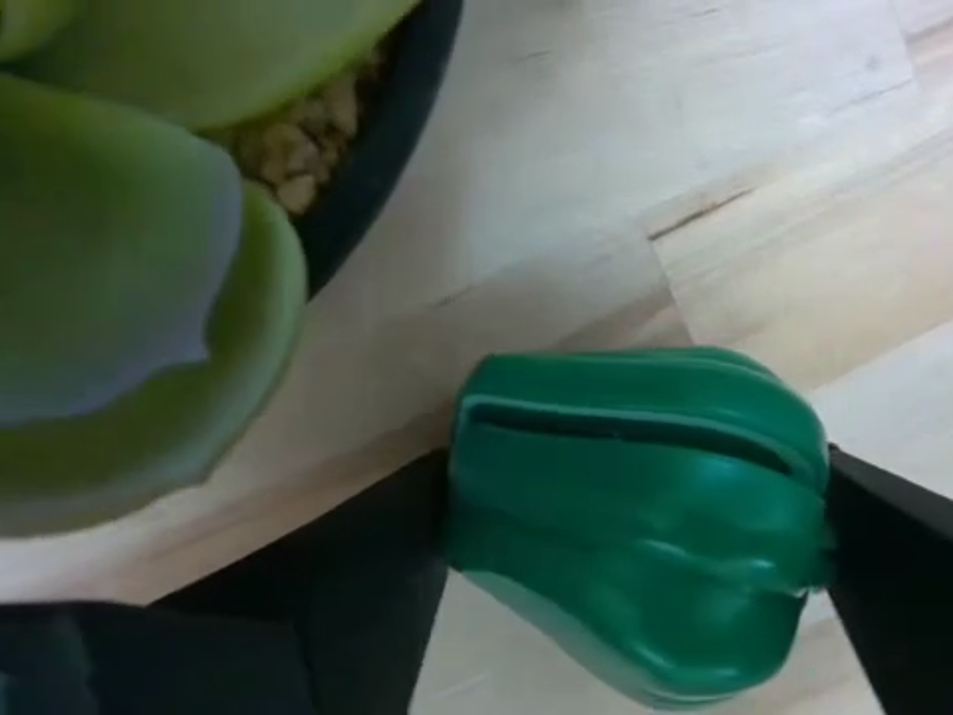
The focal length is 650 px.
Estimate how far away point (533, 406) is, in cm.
8.9
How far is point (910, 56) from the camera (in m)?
0.12
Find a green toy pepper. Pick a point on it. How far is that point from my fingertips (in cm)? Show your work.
Where the fingertips would meet: pixel (623, 477), depth ≈ 11.0 cm
Green toy pepper: pixel (640, 529), depth ≈ 7.7 cm
Forward = object depth - fingertip depth = 7.7 - 11.0 = -3.3 cm
Right of the fingertips ≈ -0.1 cm
Down from the fingertips ≈ 0.1 cm
Distance = sqrt(forward^2 + right^2 + down^2) = sqrt((-3.3)^2 + (-0.1)^2 + 0.1^2) = 3.3 cm
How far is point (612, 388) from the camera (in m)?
0.09
